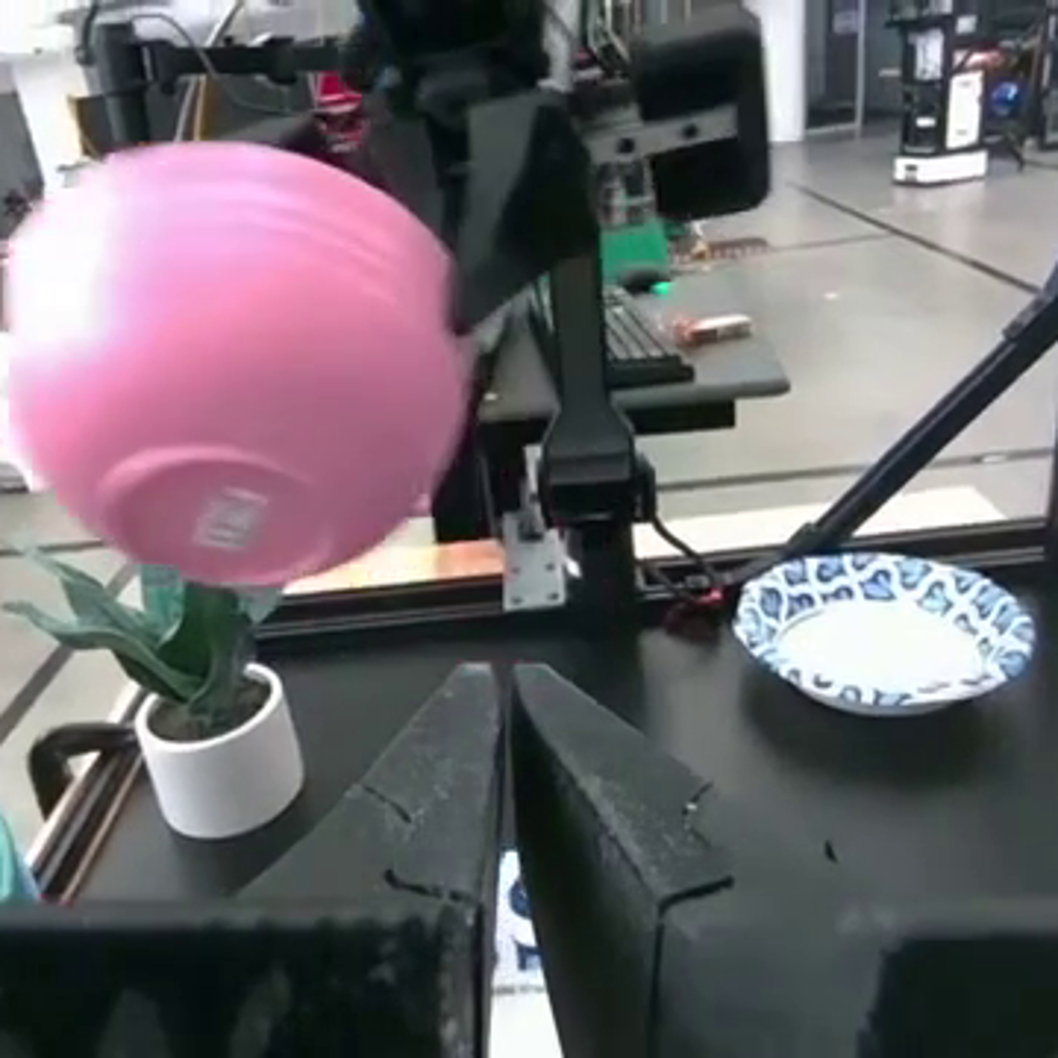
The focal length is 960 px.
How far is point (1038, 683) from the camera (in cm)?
62.7
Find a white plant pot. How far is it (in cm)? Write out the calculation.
Location: (216, 747)
Edge pixels: (150, 781), (295, 732)
Apparent size = sqrt((295 - 150)^2 + (781 - 732)^2) = 153 px
Real size: about 9.6 cm
Distance from the camera = focal length * real size / apparent size = 960 * 9.6 / 153 = 60.2 cm
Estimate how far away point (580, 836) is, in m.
0.07
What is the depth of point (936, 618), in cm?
67.7
